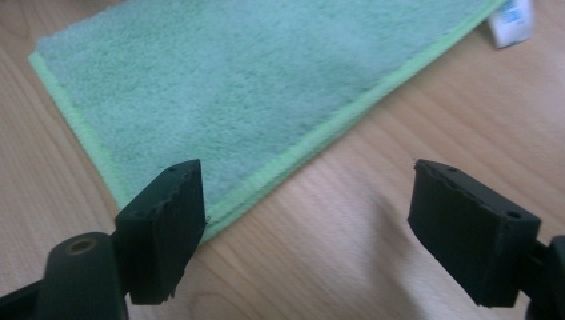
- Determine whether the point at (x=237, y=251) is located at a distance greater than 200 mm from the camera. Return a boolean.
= False
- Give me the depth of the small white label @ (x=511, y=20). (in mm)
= 144
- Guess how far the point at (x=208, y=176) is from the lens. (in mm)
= 119
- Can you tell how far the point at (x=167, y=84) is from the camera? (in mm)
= 136
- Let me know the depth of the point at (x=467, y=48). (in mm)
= 149
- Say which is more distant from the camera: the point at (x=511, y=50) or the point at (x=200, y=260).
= point at (x=511, y=50)
